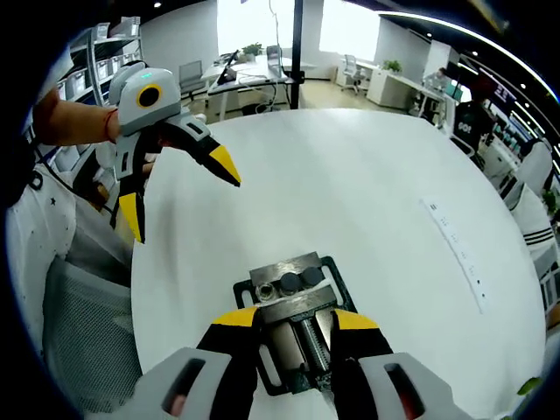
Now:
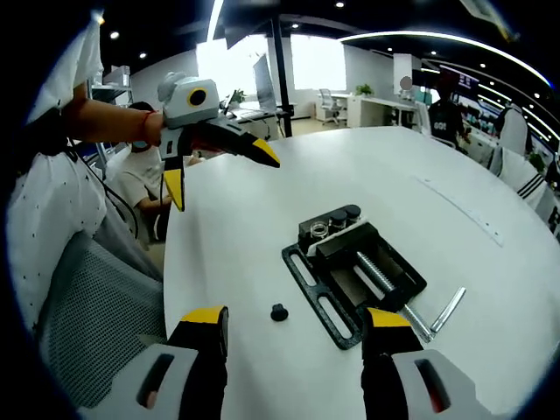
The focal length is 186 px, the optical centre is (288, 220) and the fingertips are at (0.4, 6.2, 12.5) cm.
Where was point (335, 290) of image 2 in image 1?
[273, 348]
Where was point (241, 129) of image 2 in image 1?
[201, 132]
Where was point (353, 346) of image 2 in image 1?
[285, 392]
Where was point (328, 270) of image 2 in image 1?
[268, 331]
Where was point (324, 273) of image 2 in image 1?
[265, 330]
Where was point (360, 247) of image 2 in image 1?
[309, 317]
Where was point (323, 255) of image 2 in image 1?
[263, 321]
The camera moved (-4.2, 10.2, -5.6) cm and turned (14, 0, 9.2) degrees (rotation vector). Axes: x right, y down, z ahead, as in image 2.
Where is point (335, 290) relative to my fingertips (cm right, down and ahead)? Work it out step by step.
Same point in image 1: (273, 348)
Lens distortion: too large to triangulate
Depth: about 18.5 cm
Right of the camera: about 5.0 cm
Down from the camera: about 7.5 cm
From the fingertips = (right, down, depth) - fingertips = (5.0, 7.5, 18.5) - (0.4, 6.2, 12.5) = (4.6, 1.3, 6.0) cm
Between the fingers? no
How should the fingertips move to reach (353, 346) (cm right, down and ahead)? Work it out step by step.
Same point in image 1: (285, 392)
Lens distortion: too large to triangulate
Depth: about 14.3 cm
Right of the camera: about 6.3 cm
Down from the camera: about 12.2 cm
From the fingertips = (right, down, depth) - fingertips = (6.3, 12.2, 14.3) - (0.4, 6.2, 12.5) = (5.9, 6.0, 1.8) cm
Between the fingers? no
